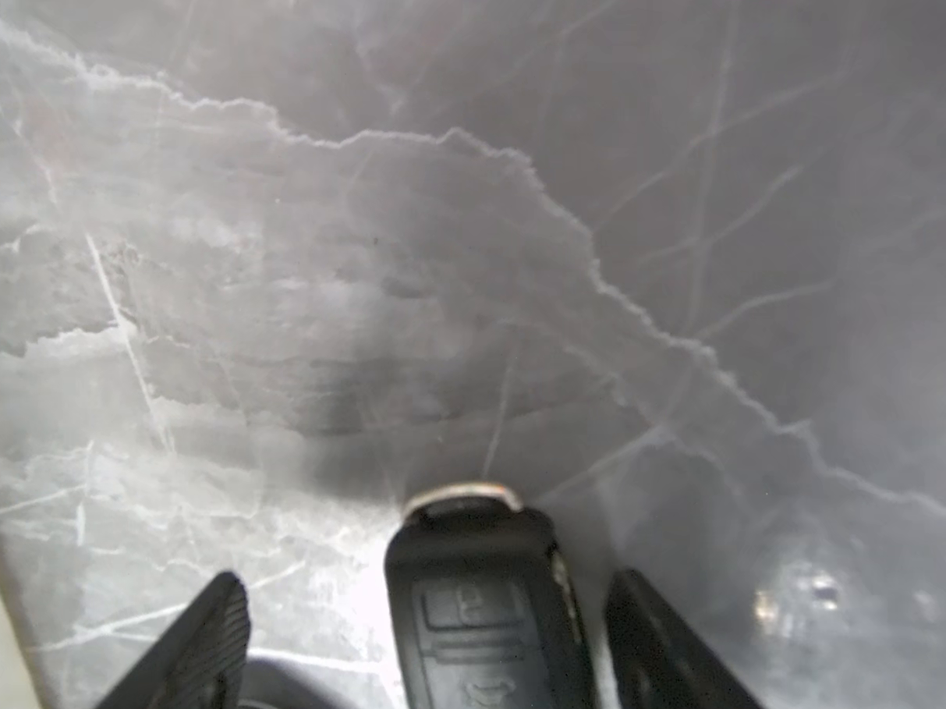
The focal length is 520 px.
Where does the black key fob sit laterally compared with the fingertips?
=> 0.014 metres to the right.
